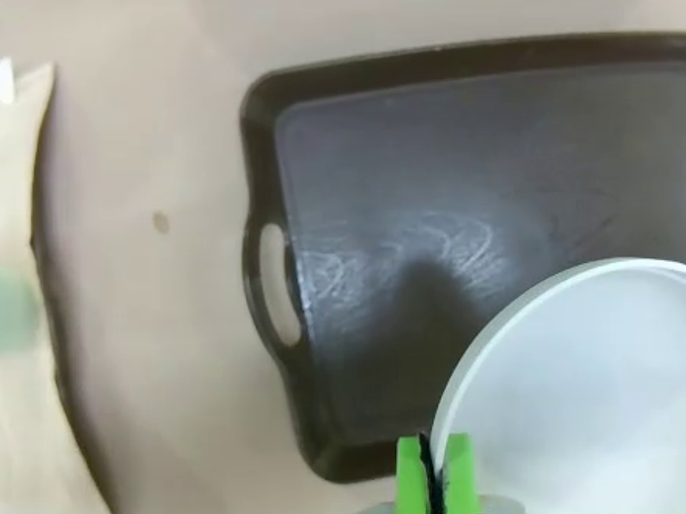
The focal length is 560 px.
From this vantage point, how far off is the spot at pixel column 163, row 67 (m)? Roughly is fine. about 0.38 metres
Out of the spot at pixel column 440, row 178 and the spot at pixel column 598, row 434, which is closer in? the spot at pixel column 598, row 434
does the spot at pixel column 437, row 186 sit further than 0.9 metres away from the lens no
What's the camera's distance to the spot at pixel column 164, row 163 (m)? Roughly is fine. about 0.38 metres
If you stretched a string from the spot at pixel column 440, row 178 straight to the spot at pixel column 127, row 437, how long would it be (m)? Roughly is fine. about 0.29 metres
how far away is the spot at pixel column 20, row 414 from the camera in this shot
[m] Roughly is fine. about 0.36 metres
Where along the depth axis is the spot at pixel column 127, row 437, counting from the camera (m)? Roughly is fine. about 0.38 metres
